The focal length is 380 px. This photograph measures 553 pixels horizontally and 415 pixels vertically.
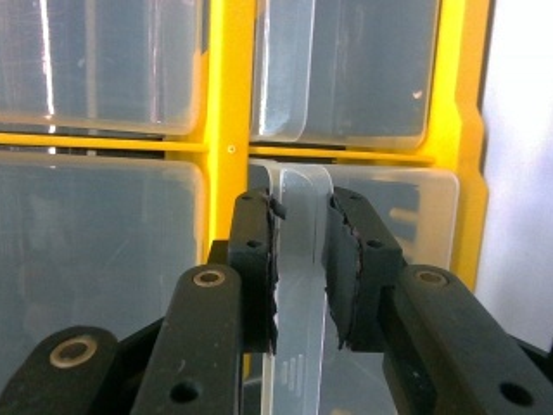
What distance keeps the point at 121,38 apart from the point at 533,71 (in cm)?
14.5

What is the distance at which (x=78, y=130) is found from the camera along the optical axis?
97 millimetres

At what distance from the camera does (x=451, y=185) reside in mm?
143

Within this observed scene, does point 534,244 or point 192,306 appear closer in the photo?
point 192,306

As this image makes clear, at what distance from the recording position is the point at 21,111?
0.295 feet

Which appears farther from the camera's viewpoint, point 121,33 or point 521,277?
point 521,277

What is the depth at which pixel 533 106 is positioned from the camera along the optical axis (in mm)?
143

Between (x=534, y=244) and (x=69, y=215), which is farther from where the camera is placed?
(x=534, y=244)

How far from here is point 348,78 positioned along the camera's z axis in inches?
5.20

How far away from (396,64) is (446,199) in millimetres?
54

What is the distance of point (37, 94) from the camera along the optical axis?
91 mm

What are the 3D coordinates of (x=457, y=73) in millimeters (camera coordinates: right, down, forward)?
(69, -52, 146)

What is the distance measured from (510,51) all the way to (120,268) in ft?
0.532

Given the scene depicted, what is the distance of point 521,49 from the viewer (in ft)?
0.481

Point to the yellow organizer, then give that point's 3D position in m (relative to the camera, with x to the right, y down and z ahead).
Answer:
(230, 130), at (-0.014, -0.023, 0.110)

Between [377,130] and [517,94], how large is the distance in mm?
58

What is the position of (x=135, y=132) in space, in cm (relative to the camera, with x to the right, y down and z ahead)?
(-4.0, -2.1, 10.4)

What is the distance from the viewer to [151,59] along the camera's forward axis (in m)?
0.103
